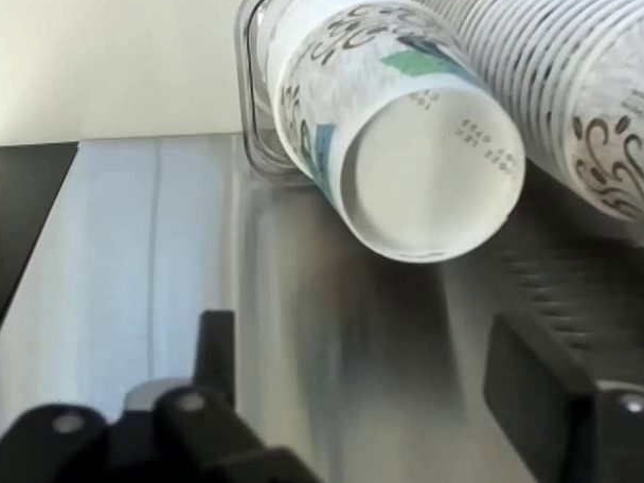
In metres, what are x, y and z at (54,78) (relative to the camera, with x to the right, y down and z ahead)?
(-0.173, -0.106, 0.489)

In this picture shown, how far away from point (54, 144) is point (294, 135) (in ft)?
0.791

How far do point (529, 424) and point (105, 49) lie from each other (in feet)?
1.346

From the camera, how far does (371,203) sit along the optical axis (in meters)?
0.281

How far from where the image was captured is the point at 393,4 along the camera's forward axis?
1.139 ft

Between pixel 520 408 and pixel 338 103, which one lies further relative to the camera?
pixel 338 103

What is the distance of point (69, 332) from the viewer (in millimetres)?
285

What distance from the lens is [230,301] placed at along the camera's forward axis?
32.1 centimetres

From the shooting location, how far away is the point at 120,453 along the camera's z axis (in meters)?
0.114

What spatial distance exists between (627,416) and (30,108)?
1.486 ft

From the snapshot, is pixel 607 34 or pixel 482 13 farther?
pixel 482 13

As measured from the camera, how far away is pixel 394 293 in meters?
0.337

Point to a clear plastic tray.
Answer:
(244, 75)

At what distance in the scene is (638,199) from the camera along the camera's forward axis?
0.285m

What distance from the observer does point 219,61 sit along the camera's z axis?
50.3cm

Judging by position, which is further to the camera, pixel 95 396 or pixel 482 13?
pixel 482 13

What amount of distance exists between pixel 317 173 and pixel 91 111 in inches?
10.20

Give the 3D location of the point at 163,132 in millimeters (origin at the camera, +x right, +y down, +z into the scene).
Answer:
(-107, -73, 516)
